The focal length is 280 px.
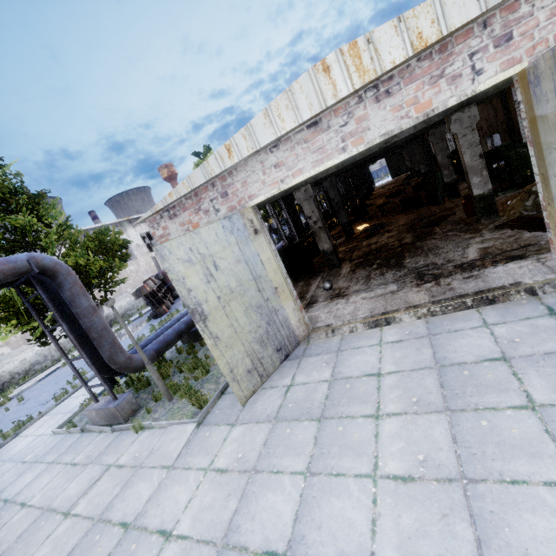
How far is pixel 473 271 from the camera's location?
7.21 m

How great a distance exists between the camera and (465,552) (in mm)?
2635

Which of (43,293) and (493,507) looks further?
(43,293)

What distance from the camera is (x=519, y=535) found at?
2588 millimetres

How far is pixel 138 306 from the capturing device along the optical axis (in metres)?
30.9

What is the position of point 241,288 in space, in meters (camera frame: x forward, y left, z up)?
(6.52, 0.84, -0.25)

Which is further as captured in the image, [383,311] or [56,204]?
[56,204]

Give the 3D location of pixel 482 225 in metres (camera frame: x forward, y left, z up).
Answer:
(9.91, -7.29, 1.87)

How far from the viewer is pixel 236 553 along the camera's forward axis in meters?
3.50

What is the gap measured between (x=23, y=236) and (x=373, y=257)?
12.3 meters

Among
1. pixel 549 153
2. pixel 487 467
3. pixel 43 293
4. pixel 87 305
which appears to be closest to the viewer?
pixel 487 467

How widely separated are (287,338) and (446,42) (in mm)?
6704

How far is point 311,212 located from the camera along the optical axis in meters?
12.2

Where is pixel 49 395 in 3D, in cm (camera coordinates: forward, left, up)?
(1441, 1187, -610)

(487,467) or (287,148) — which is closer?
(487,467)

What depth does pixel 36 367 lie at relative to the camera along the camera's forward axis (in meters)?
21.9

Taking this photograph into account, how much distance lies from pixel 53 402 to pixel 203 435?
37.9 feet

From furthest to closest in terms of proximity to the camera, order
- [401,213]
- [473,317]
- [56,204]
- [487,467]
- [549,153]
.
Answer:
[401,213]
[56,204]
[473,317]
[549,153]
[487,467]

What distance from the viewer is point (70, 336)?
7758 millimetres

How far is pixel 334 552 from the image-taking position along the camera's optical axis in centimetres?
308

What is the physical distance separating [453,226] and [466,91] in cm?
743

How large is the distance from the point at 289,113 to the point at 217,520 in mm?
7246

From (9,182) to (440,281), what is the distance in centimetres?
1331
